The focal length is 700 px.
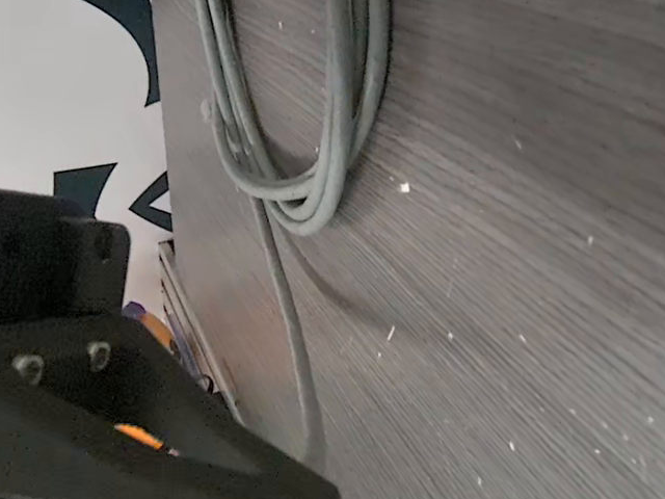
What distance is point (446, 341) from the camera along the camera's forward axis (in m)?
0.228

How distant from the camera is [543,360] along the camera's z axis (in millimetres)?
185

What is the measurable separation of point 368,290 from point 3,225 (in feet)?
0.502

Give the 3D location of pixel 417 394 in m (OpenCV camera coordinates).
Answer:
(0.029, 0.048, 0.254)

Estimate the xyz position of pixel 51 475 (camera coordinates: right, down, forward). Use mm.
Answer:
(-48, 35, 119)

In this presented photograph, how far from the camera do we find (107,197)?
68.6cm

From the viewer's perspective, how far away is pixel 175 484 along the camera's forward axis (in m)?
0.121

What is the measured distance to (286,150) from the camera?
1.077 feet

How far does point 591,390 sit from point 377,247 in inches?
4.13

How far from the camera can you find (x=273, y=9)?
0.309m

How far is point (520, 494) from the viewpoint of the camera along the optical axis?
20.7cm

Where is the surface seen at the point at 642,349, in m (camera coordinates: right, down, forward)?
(0.066, 0.020, 0.153)

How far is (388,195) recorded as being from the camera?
0.805 feet

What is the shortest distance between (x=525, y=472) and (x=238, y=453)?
0.098m

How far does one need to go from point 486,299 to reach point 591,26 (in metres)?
0.082

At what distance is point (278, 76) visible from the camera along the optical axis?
32.1 cm
